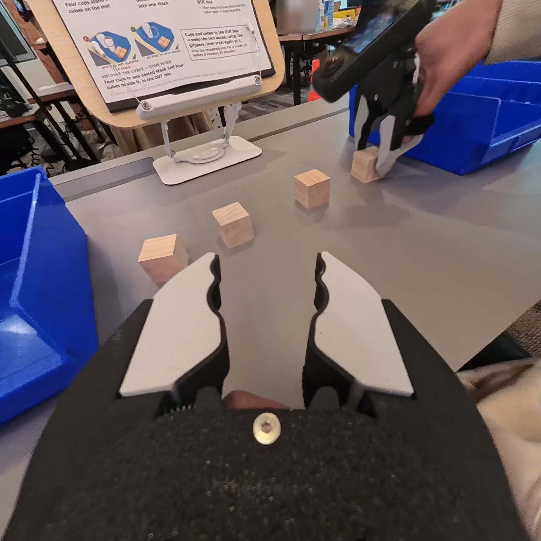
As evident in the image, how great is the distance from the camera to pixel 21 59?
117.2 cm

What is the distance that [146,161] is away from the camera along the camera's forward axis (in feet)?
1.81

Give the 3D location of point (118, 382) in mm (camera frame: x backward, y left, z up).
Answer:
(-61, 41, -30)

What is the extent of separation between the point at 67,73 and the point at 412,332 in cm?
49.5

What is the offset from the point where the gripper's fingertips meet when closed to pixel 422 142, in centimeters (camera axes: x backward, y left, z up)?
(-23.7, -25.7, 20.6)

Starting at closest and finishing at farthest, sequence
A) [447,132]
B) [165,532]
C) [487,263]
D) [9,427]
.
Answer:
1. [165,532]
2. [9,427]
3. [487,263]
4. [447,132]

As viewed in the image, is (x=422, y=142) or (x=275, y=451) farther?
(x=422, y=142)

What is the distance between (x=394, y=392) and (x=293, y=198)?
343 mm

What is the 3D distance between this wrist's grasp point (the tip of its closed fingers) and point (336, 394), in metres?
0.10

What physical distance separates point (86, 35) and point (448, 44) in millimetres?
454

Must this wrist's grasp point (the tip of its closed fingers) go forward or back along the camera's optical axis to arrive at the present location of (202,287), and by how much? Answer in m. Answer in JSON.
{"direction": "back", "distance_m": 0.047}

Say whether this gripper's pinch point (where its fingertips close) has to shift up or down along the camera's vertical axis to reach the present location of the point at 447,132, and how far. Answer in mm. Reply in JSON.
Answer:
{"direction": "up", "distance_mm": 197}

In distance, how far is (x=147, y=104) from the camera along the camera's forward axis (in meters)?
0.34

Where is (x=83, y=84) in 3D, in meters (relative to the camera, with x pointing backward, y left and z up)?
(-0.318, 0.261, 0.261)

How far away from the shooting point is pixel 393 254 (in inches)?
10.40

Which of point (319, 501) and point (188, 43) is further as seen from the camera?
point (188, 43)

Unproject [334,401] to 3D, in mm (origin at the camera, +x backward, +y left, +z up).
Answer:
(-57, -16, -33)

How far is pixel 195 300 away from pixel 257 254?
20.4 centimetres

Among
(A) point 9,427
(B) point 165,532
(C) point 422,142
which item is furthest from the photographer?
(C) point 422,142

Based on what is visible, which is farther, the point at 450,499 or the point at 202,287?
the point at 202,287

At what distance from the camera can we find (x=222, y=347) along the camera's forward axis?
7.1cm

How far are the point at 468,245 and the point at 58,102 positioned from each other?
2753mm

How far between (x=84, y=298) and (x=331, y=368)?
279 mm

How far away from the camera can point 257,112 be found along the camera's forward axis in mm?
3375

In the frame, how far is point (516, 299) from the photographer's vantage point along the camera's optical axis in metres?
0.21

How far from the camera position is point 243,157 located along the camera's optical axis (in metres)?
0.49

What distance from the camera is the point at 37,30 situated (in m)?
2.64
